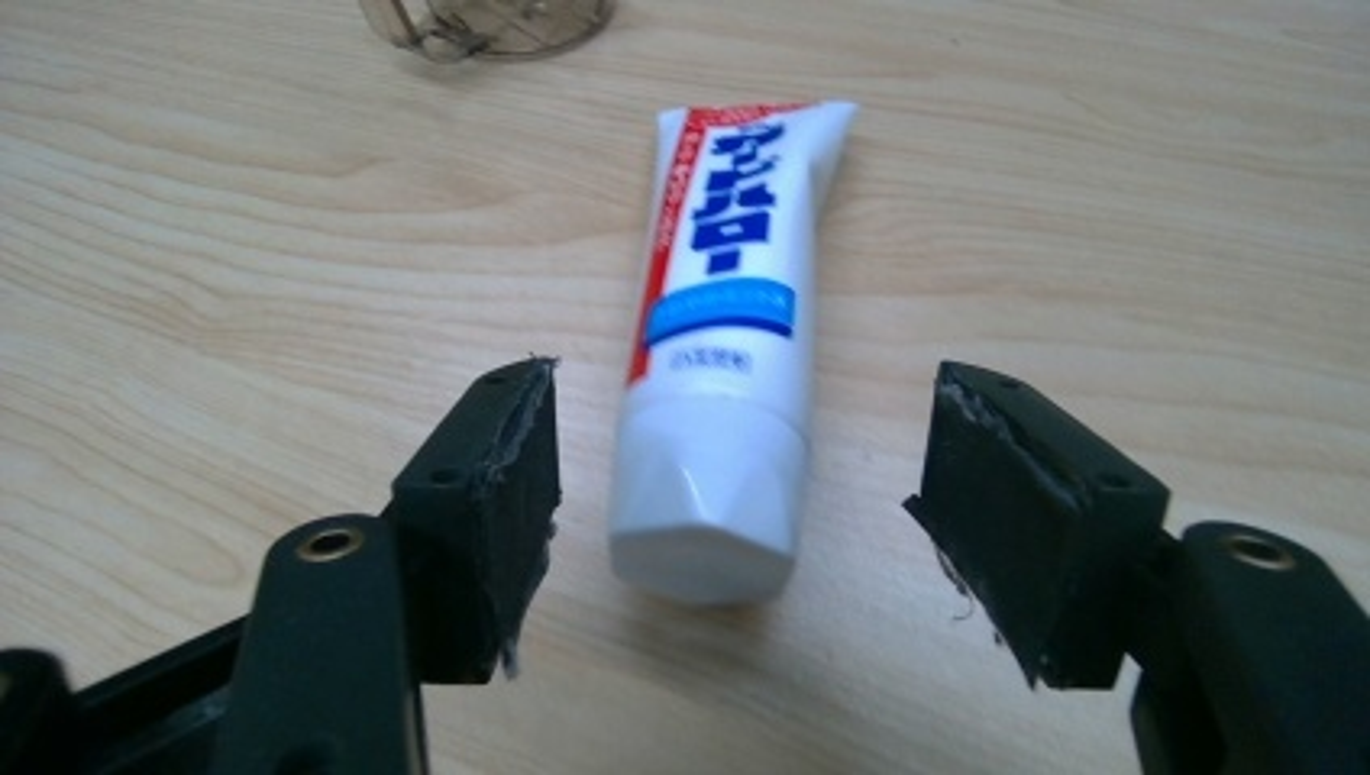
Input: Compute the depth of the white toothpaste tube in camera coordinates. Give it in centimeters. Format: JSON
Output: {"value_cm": 14.1}
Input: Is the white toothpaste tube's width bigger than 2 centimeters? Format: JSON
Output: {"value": true}
